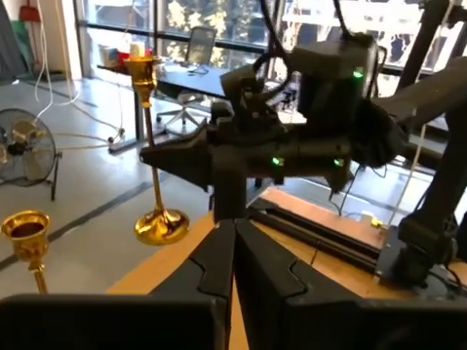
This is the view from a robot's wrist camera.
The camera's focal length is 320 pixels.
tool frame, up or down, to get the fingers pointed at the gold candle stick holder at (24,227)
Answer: down
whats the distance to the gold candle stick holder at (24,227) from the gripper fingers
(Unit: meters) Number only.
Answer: 0.201
